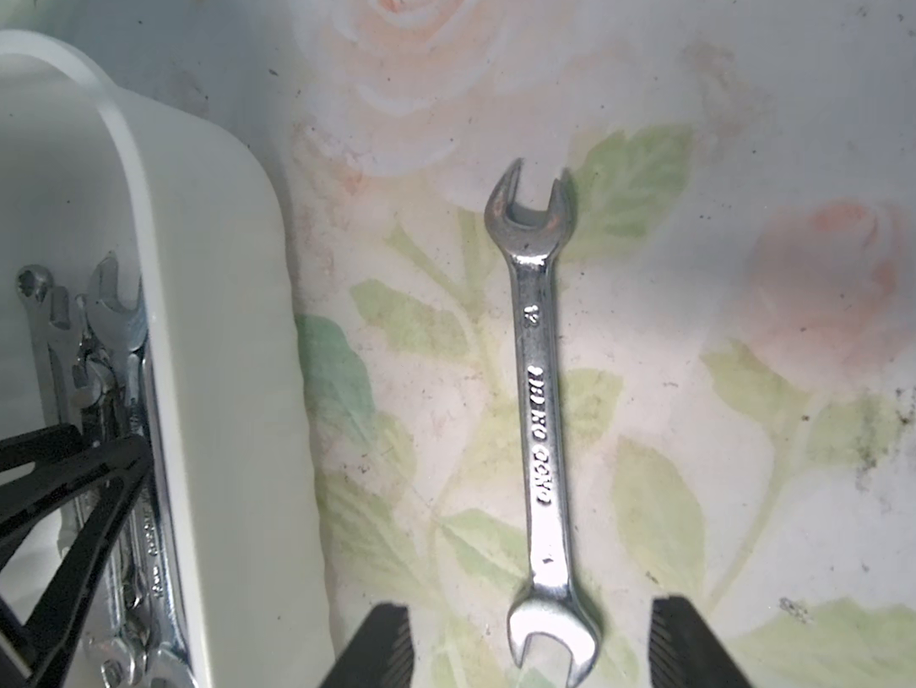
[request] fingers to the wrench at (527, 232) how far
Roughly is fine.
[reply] Around 11 centimeters to the wrench at (527, 232).
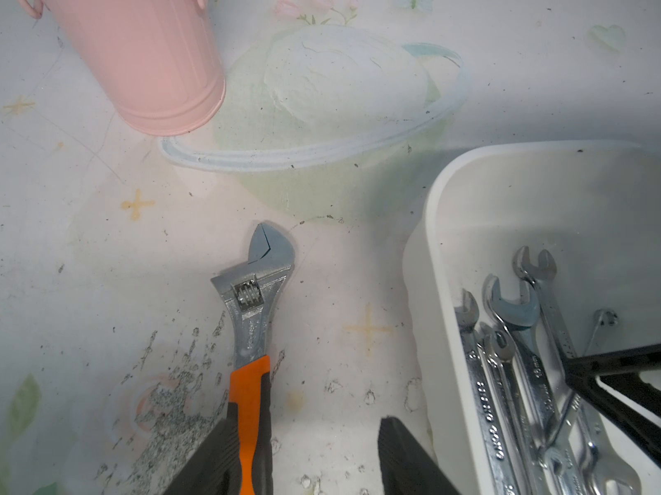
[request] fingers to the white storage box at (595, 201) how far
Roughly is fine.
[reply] Around 23 centimeters to the white storage box at (595, 201).
